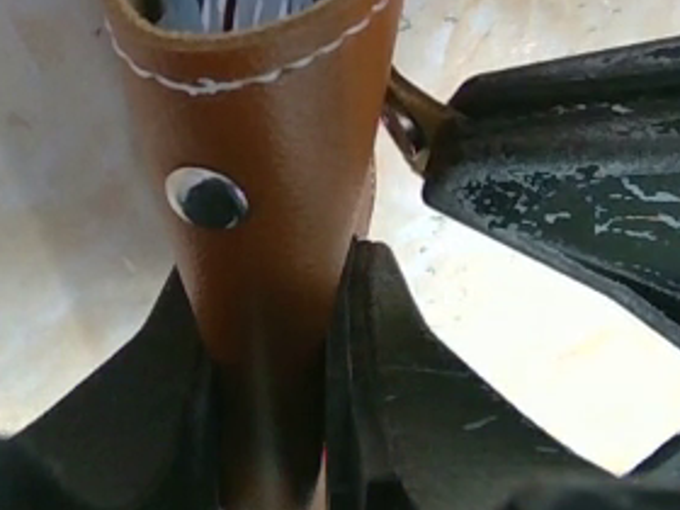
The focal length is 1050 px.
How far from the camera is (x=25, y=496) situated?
3.8cm

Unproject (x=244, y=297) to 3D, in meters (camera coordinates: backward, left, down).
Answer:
(-0.092, 0.008, 0.004)

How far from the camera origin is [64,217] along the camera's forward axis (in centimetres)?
16.1

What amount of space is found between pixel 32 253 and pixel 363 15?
0.098 m

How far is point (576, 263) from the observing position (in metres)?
0.137

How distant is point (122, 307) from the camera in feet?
0.580

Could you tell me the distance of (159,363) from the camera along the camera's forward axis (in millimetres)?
97

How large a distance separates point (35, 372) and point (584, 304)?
0.458ft

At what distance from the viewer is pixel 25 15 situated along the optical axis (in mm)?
141

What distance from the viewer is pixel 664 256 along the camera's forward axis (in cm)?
13.2

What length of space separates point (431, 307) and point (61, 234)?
89 millimetres

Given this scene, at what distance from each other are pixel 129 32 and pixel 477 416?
4.2 cm

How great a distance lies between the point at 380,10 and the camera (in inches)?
3.20

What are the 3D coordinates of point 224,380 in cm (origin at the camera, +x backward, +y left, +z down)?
(-10.1, 1.1, 1.2)

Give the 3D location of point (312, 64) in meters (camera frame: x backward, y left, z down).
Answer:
(-0.076, 0.002, -0.014)

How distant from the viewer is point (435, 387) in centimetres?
9.4
